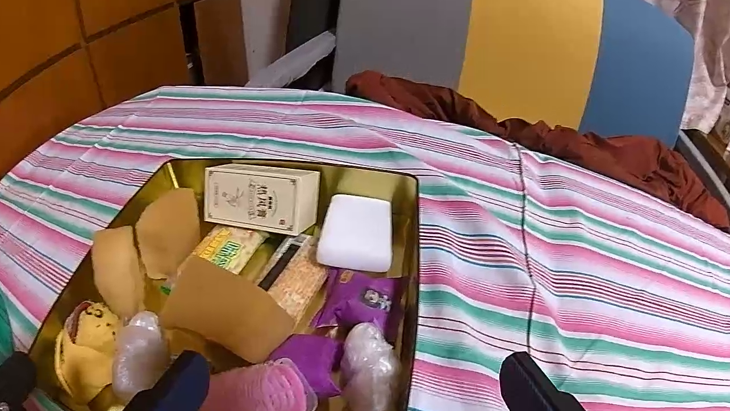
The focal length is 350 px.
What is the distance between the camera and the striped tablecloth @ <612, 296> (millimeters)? approx. 277 millimeters
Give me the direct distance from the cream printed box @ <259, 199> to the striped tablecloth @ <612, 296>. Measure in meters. approx. 0.348 meters
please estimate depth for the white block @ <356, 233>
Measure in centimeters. approx. 28.1 centimeters
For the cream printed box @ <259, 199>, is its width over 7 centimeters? nope
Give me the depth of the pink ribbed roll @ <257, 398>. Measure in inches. approx. 6.2 inches
